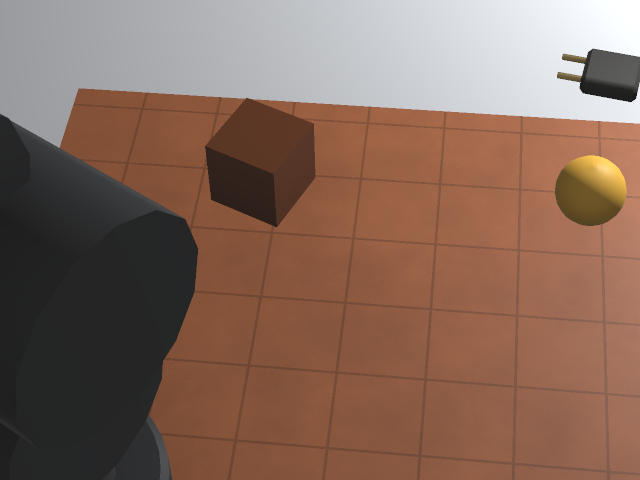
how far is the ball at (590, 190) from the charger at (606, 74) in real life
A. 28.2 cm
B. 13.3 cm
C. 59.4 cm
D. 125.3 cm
B
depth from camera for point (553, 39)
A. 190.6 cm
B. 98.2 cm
B
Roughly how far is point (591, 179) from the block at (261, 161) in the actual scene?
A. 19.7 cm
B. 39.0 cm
A
